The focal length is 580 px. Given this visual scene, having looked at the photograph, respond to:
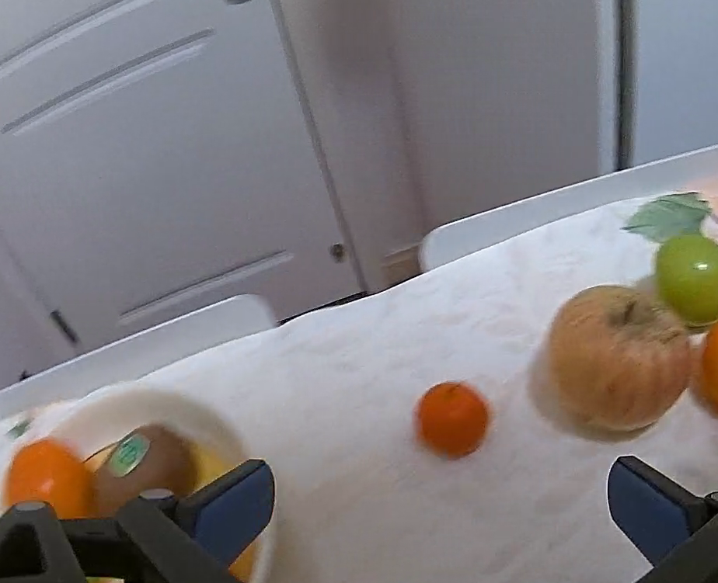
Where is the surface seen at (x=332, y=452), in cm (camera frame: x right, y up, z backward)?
(-1.5, -8.5, -30.1)

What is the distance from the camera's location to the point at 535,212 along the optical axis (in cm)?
36.7

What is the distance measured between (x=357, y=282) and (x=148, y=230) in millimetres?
546

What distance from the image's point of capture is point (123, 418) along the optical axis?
12.96 inches

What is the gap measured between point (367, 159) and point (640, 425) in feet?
3.628

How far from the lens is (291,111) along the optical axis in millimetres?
1168

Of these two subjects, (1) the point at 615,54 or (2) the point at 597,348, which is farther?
(1) the point at 615,54

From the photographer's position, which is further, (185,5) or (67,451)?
(185,5)

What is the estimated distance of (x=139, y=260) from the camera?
4.270ft

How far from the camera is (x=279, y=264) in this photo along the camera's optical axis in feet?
4.621

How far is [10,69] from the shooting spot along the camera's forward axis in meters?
0.952

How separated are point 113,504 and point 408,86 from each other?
96.9 centimetres

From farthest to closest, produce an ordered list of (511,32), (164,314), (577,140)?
(164,314)
(511,32)
(577,140)

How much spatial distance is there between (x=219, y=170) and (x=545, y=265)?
984 mm

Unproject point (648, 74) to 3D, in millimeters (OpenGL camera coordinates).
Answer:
(224, 180, -399)

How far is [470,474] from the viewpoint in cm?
27.1

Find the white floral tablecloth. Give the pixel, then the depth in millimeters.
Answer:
(371, 358), 342 millimeters

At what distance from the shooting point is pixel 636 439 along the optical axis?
0.258 m
